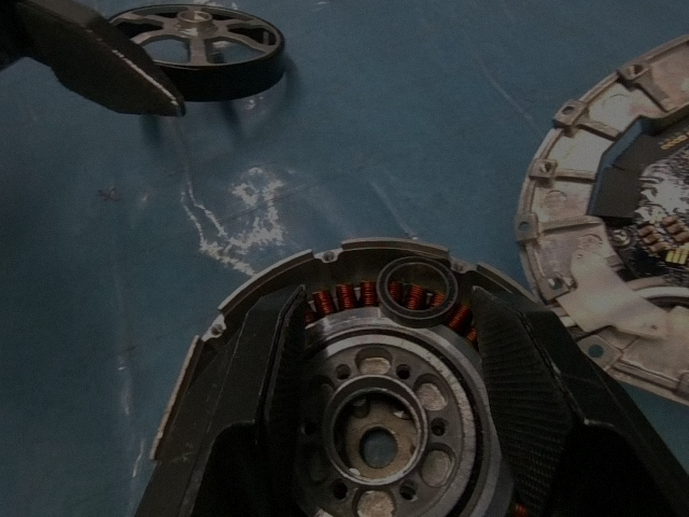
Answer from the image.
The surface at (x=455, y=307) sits 4.4 in from the camera.
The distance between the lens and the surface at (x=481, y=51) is 8.5 in.
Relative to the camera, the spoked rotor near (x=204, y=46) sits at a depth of 7.0 in.
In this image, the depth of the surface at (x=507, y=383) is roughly 3.3 in.
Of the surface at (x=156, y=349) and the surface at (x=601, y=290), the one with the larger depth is the surface at (x=156, y=349).
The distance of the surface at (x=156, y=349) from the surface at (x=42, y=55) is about 3.7 in.
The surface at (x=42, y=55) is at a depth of 4.8 in.
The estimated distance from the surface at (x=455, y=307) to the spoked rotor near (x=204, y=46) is 6.0 in.
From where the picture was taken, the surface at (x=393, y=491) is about 3.5 in away.
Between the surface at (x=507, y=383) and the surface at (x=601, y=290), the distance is 1.2 in.
